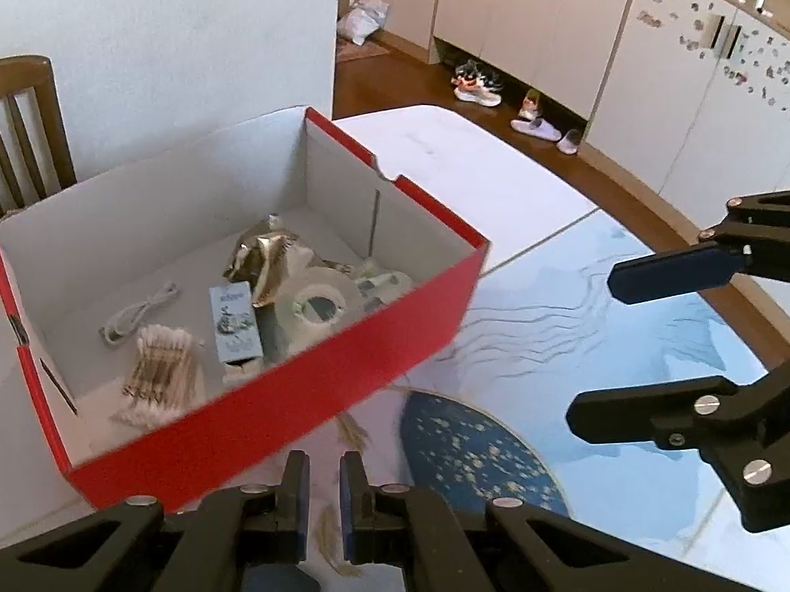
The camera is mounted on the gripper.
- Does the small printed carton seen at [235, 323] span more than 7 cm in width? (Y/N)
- N
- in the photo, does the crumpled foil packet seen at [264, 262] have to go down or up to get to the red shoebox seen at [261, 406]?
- down
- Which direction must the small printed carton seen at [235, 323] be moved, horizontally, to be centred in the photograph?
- right
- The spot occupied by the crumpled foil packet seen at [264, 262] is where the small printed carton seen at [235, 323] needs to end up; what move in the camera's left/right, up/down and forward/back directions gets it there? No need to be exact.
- 2 cm to the right, 5 cm up, 1 cm forward
